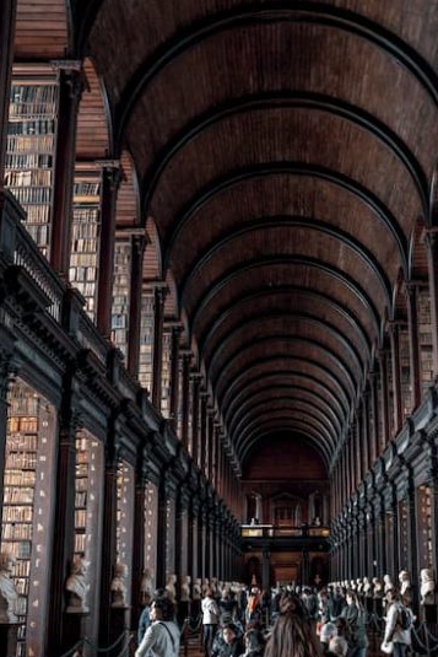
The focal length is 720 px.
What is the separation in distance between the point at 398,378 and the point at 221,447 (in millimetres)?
15228

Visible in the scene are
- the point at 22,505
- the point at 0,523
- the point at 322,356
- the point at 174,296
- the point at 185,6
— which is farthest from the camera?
the point at 322,356

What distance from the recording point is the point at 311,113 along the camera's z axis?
15.9 m

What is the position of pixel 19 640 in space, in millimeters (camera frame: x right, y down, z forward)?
(-2155, 3334, 7525)

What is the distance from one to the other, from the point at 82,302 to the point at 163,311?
7.84m

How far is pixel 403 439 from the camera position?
578 inches

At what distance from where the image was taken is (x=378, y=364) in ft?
68.9

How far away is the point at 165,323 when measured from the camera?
18.3 meters

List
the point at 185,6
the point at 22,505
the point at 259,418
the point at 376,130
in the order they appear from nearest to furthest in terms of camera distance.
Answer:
the point at 22,505
the point at 185,6
the point at 376,130
the point at 259,418

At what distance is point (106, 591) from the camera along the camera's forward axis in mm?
9282

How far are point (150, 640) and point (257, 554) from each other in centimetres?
3352

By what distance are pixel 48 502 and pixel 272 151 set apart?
11.8 meters

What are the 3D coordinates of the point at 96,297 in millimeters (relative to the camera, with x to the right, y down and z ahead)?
(-1704, -388, 10534)

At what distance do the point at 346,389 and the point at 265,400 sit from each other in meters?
8.63

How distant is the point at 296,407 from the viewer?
125 feet

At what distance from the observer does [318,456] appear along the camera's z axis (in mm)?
41355

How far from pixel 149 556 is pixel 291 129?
380 inches

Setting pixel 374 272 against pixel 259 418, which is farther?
pixel 259 418

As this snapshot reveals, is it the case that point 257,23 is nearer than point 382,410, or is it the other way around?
point 257,23

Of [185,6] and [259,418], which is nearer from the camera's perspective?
[185,6]

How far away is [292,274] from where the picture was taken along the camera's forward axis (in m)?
24.4

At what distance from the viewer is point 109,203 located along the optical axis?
442 inches

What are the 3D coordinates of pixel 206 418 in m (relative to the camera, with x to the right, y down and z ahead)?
(-0.44, 3.23, 25.86)
